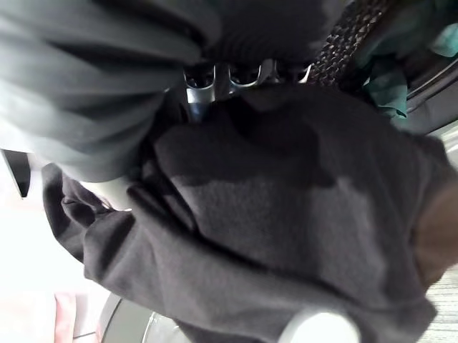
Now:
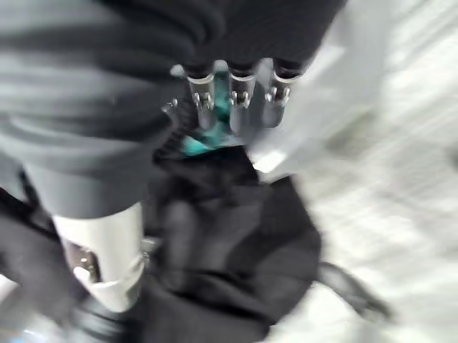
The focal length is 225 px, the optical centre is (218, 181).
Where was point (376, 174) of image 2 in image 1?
out of view
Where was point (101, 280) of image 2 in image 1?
moved
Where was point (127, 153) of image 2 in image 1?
on the gripper
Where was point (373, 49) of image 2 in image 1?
out of view
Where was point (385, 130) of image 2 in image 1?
out of view
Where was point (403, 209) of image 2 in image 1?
out of view
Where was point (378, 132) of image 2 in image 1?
out of view
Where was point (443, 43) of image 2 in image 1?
out of view
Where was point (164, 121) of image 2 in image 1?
on the gripper
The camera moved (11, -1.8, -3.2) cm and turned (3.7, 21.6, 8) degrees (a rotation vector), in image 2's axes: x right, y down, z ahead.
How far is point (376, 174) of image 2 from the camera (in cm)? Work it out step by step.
Same point in image 1: out of view, so can't triangulate
Depth by eye ~ 49.0 cm
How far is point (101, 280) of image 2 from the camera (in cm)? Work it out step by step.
Same point in image 1: it moved, so can't triangulate
Depth by eye ~ 9.2 cm
